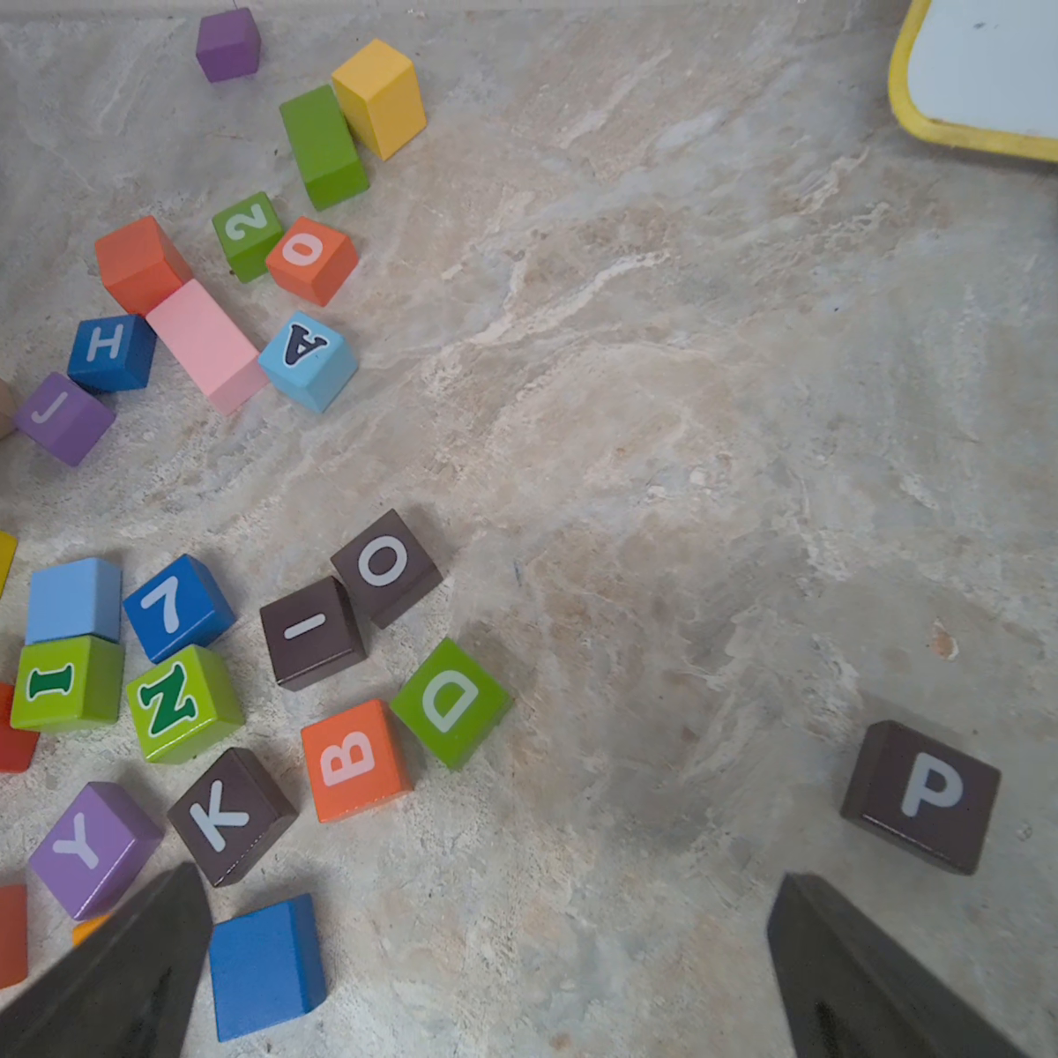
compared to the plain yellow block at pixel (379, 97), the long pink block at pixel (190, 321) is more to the left in this shot.
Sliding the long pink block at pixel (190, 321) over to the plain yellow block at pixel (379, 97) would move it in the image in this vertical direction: up.
